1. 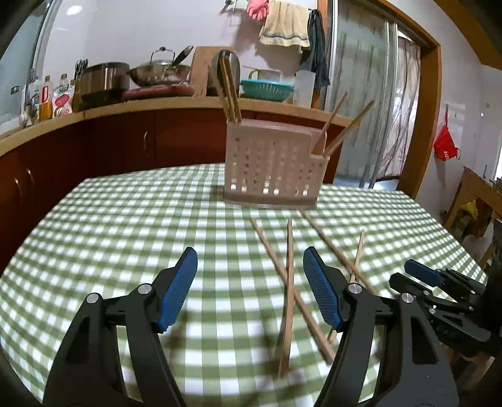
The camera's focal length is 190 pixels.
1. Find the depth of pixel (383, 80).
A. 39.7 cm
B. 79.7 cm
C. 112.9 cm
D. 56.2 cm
C.
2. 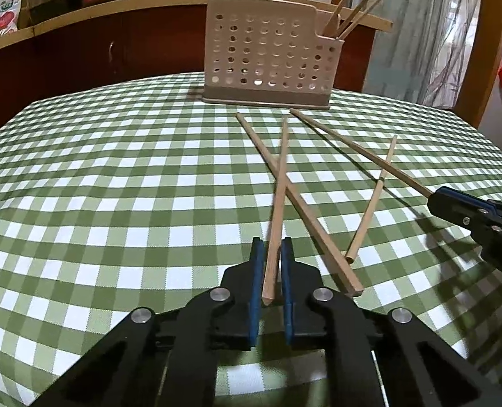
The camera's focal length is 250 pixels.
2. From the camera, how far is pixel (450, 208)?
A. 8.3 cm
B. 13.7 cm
B.
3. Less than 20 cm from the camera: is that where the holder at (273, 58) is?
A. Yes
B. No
B.
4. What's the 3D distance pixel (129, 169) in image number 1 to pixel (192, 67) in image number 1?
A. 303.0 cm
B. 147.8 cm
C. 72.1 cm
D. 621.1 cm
C.
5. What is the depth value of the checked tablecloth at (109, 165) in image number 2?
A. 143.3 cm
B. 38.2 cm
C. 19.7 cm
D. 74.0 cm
C.
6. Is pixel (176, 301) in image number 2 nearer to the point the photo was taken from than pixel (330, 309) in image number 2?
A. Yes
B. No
B.
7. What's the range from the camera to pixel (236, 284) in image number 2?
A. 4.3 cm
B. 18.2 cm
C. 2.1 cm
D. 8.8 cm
D.
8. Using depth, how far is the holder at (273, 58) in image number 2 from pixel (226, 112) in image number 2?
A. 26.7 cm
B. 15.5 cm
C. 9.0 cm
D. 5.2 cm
C.
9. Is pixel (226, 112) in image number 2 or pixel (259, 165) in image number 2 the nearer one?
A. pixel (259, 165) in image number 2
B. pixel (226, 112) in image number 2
A.
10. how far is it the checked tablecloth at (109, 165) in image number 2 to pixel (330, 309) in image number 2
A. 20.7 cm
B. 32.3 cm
A.
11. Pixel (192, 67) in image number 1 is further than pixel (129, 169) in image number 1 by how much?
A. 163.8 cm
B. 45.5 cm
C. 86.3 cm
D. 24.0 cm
D.
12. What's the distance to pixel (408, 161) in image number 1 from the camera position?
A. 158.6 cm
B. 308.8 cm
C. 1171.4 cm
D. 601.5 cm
A.
